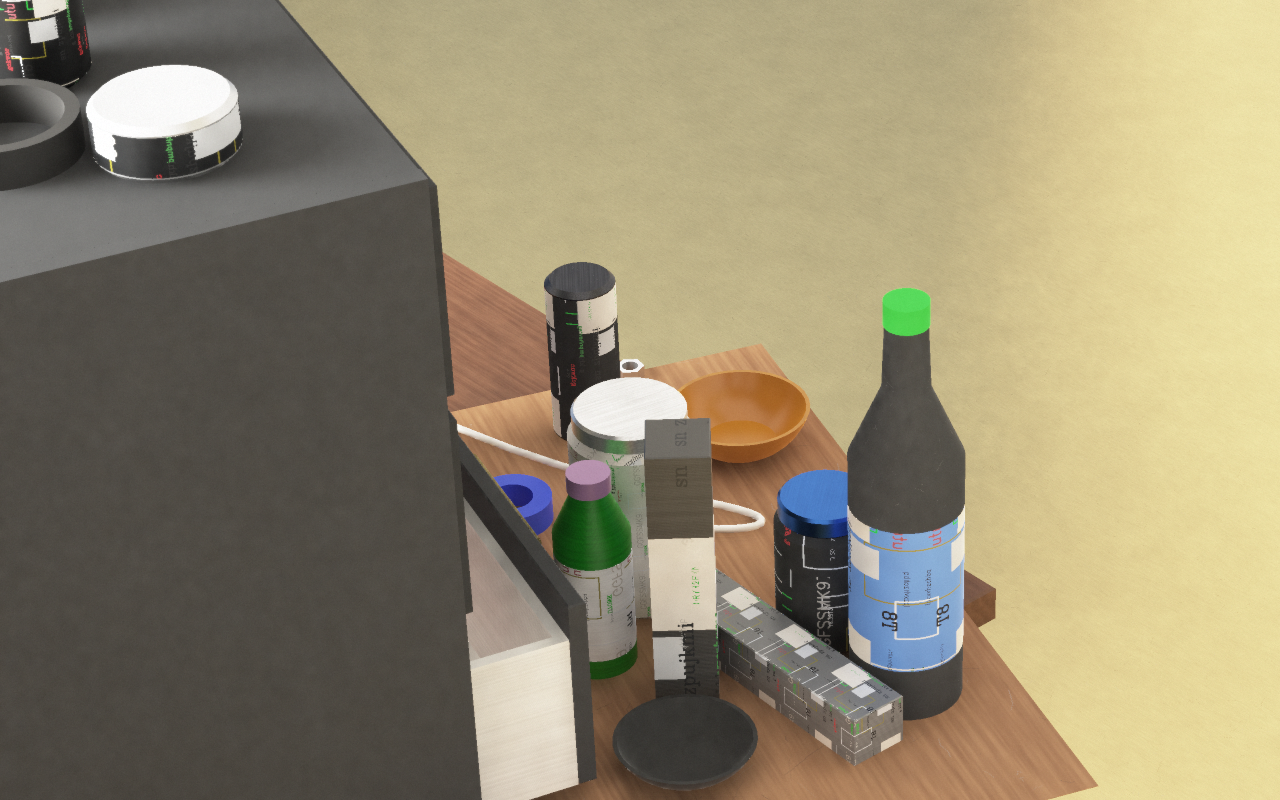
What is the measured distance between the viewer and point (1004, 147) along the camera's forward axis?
172.81 inches

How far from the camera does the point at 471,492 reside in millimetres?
2149

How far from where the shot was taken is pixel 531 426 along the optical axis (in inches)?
97.59

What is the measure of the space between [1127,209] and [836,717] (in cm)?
222.8

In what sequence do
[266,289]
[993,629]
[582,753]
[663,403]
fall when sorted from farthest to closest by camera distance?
[993,629]
[663,403]
[582,753]
[266,289]

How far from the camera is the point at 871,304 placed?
4051mm

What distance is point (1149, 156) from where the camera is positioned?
4.350m

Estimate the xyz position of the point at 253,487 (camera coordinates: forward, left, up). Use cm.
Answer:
(184.8, 22.0, -5.0)

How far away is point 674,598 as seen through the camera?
211.9 cm

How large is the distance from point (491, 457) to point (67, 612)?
64.9 centimetres

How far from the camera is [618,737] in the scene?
2116 millimetres

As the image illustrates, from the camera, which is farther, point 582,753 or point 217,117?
point 582,753

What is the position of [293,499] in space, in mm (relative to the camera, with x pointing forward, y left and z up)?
(1863, 199, -57)

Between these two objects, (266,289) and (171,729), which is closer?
(266,289)

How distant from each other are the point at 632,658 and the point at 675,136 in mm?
2309

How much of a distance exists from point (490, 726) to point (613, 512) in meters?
0.192

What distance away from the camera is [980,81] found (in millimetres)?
4559
